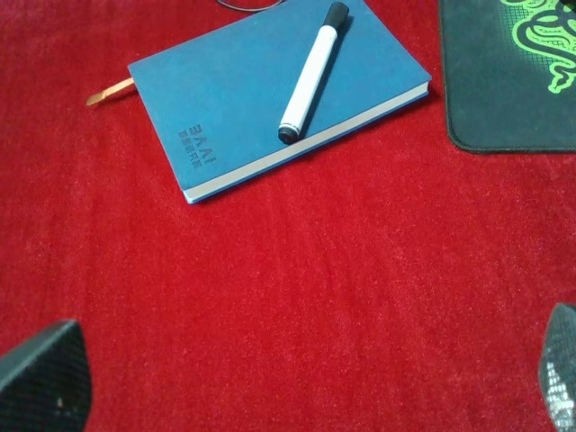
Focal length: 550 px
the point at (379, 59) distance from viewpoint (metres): 0.457
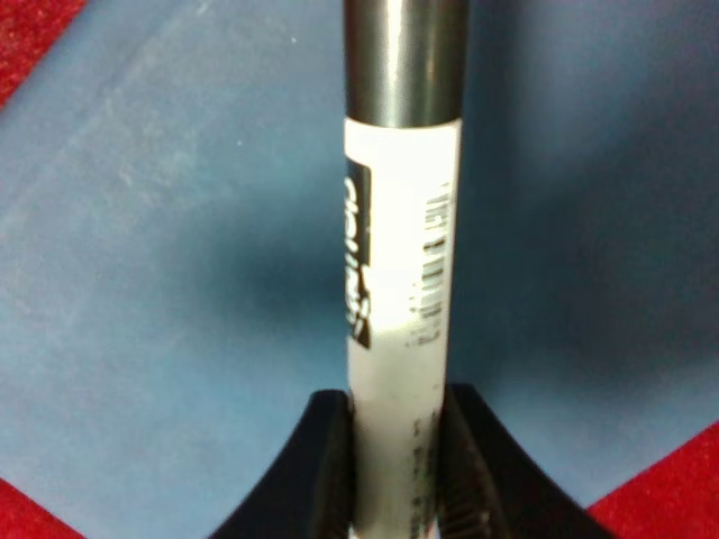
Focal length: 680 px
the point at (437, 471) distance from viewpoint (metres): 0.112
